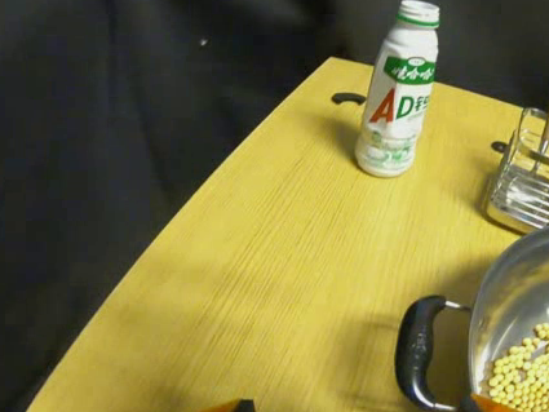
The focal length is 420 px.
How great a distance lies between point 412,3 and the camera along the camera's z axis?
30.9cm

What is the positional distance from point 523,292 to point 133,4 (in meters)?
0.72

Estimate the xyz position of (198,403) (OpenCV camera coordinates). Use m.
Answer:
(-0.053, 0.136, 0.230)

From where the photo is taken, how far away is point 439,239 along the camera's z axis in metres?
0.35

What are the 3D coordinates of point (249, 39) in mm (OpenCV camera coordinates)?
(-57, -334, 693)

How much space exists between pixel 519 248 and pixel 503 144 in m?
0.28

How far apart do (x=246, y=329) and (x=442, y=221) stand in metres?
0.21

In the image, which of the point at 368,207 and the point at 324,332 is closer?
the point at 324,332

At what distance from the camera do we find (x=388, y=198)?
1.274 feet

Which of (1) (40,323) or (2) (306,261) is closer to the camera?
(2) (306,261)

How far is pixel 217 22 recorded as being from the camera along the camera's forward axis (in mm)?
670

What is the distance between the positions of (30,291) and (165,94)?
17.74 inches

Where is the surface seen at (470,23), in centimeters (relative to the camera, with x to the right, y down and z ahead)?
(30.3, -34.7, 57.2)

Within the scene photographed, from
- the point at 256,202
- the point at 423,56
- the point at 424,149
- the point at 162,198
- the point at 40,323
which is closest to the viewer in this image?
the point at 423,56

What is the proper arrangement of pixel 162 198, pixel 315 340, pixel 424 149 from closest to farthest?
pixel 315 340
pixel 424 149
pixel 162 198

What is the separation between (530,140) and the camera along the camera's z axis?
36.8 cm

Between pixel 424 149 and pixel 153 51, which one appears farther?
pixel 153 51

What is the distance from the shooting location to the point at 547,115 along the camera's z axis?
352 millimetres

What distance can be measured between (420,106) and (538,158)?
0.12m

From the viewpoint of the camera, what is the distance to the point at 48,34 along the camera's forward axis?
20.16 inches

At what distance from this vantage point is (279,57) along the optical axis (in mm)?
709

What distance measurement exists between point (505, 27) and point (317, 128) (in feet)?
1.32

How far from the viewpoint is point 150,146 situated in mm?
742
